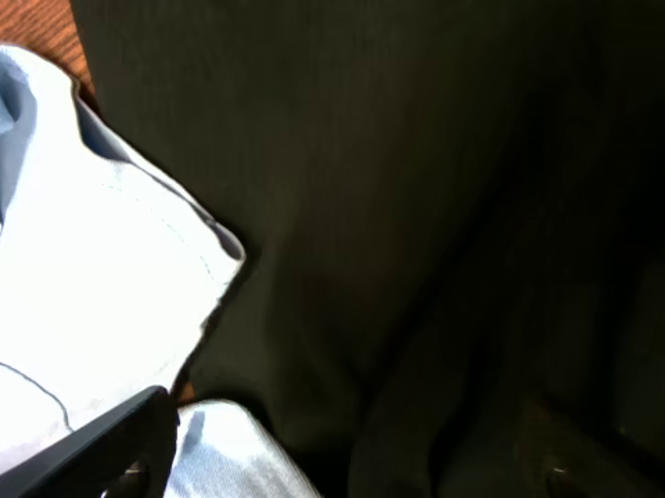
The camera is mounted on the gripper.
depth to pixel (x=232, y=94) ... 0.13 m
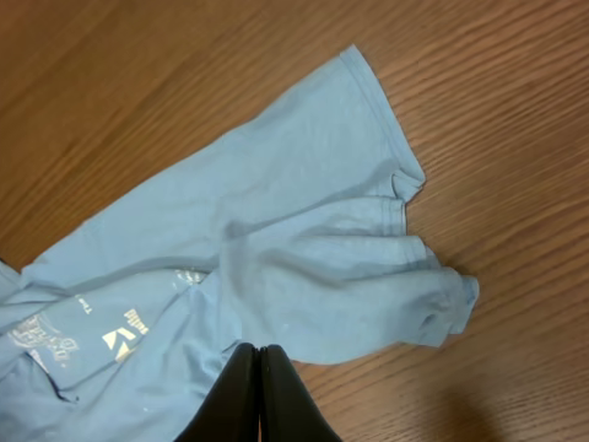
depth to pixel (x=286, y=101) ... 0.37 m
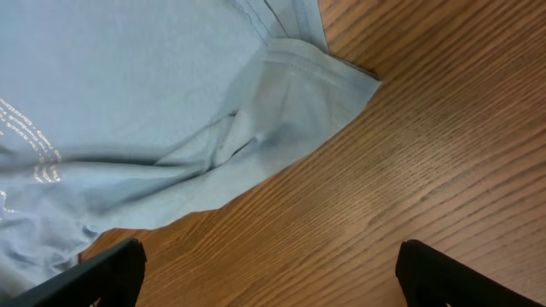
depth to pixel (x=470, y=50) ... 0.17 m
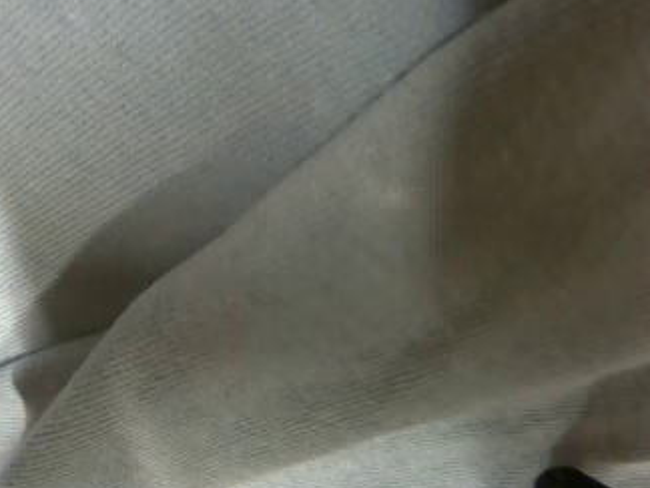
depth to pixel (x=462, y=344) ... 0.08 m
